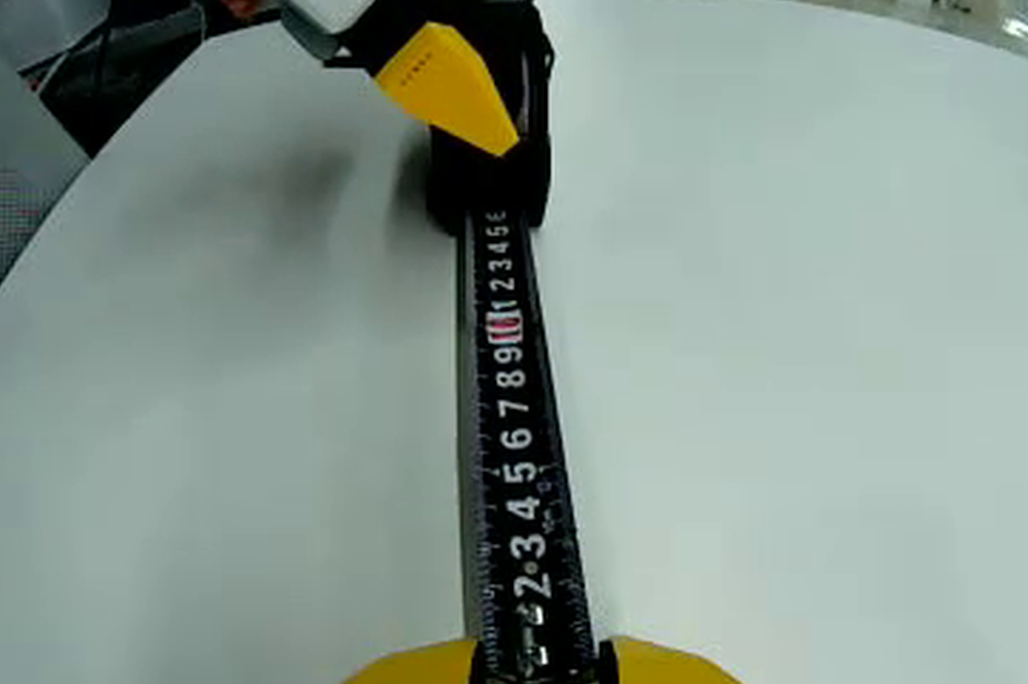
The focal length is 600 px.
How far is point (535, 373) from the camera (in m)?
0.161
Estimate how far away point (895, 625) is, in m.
0.129
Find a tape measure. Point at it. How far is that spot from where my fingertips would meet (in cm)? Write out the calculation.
Where the fingertips would meet: at (563, 618), depth ≈ 12.5 cm
Tape measure: at (523, 563), depth ≈ 12.2 cm
Forward = object depth - fingertip depth = 12.2 - 12.5 = -0.3 cm
Right of the fingertips ≈ -0.9 cm
Down from the fingertips ≈ -1.5 cm
Straight-line distance = √(forward² + right² + down²) = √((-0.3)² + (-0.9)² + (-1.5)²) = 1.8 cm
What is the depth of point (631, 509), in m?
0.156
